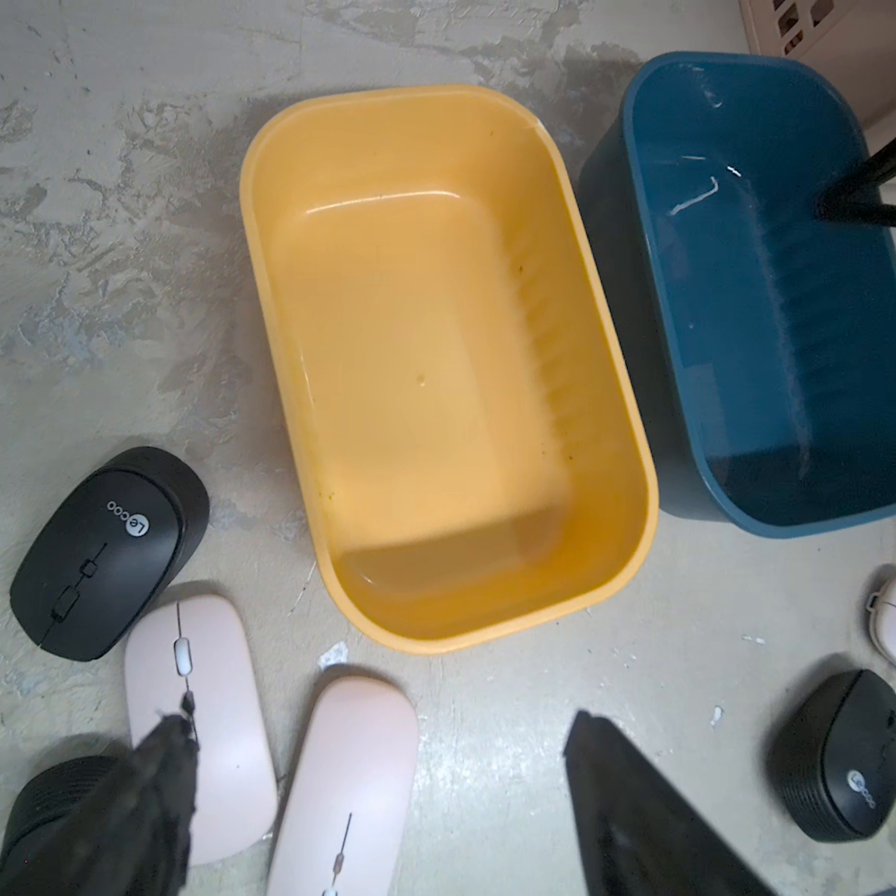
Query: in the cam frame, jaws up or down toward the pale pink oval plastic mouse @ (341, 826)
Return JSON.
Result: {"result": "down"}
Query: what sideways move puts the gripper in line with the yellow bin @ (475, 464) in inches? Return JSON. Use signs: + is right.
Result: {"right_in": 1.8}
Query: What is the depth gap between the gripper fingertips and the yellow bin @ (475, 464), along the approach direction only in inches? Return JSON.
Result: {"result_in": 7.7}
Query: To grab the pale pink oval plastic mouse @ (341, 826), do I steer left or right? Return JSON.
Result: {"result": "left"}
